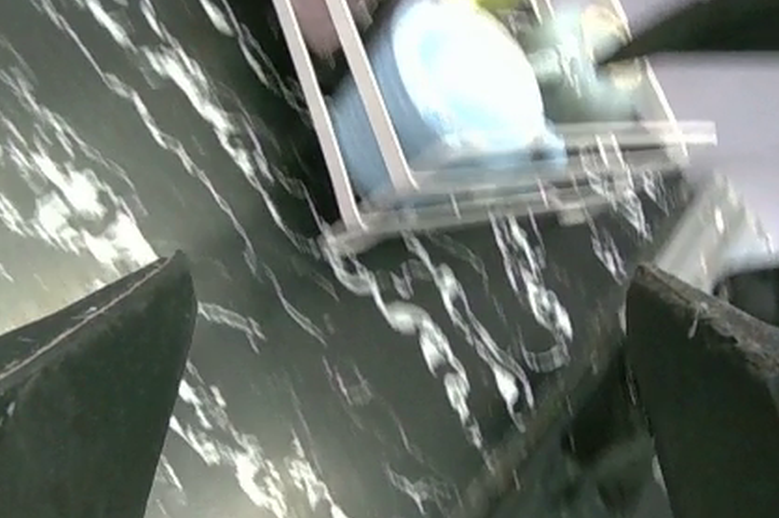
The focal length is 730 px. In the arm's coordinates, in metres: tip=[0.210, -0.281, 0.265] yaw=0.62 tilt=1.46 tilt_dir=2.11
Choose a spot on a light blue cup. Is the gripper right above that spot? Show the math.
Light blue cup: at (455, 77)
Where the gripper would land: (92, 472)
Offset right in the image ≈ 0.108 m
Offset up in the image ≈ 0.191 m
Image right, in the arm's axes = (cos(yaw), sin(yaw)) = (cos(0.62), sin(0.62)) = (0.814, 0.581)
Image up, in the arm's axes = (-sin(yaw), cos(yaw)) = (-0.581, 0.814)
Move = offset right * image right + offset up * image up = 0.108 * (0.814, 0.581) + 0.191 * (-0.581, 0.814) = (-0.023, 0.218) m
Goal = tip + move = (0.210, -0.281) + (-0.023, 0.218) = (0.187, -0.063) m
Distance to move = sqrt((-0.023)^2 + 0.218^2) = 0.219 m
Lined up (within 0.02 m)? 0.219 >= 0.02, so no
